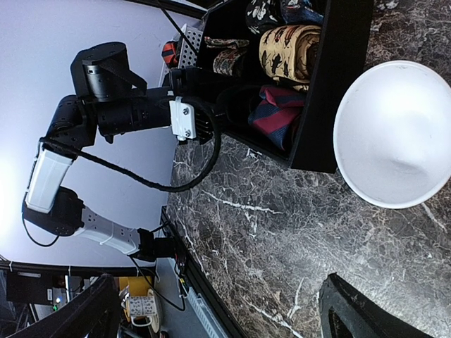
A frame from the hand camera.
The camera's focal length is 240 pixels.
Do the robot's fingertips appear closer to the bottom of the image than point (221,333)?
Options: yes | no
no
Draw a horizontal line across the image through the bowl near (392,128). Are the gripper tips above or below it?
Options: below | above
below
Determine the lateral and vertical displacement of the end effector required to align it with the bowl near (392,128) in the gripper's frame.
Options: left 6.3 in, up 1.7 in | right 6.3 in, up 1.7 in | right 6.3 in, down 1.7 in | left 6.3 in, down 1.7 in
right 6.3 in, up 1.7 in
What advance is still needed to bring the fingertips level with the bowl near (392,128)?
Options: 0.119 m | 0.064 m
0.119 m
